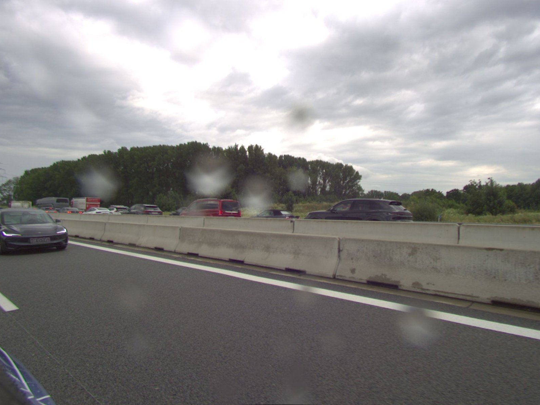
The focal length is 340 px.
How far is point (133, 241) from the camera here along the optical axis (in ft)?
42.2

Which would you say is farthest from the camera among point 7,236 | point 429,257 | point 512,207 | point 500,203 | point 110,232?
point 512,207

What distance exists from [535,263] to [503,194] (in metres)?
49.3

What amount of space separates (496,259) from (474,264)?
0.31 metres

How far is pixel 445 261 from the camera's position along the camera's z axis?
17.6 ft

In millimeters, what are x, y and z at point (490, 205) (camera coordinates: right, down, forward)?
(30055, 409, 44673)

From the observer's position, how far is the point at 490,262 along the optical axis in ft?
16.3

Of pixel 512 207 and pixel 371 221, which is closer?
pixel 371 221

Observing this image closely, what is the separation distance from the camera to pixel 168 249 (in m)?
11.0

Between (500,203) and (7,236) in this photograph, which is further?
(500,203)

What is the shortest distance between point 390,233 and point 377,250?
15.6 feet

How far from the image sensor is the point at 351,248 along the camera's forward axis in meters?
6.61

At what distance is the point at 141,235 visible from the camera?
41.7ft

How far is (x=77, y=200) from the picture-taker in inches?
2761

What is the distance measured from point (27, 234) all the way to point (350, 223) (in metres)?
12.3

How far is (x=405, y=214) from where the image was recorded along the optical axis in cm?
1257

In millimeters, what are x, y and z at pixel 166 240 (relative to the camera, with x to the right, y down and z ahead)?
(-3472, 1239, 11458)

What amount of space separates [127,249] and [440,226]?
10.4m

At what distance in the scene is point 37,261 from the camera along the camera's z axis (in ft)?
31.7

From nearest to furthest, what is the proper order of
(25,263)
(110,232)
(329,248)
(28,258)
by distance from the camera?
(329,248) → (25,263) → (28,258) → (110,232)

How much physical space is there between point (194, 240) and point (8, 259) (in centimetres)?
529

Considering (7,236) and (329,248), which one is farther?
(7,236)

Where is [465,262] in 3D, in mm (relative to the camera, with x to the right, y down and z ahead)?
(3087, 922, 5194)
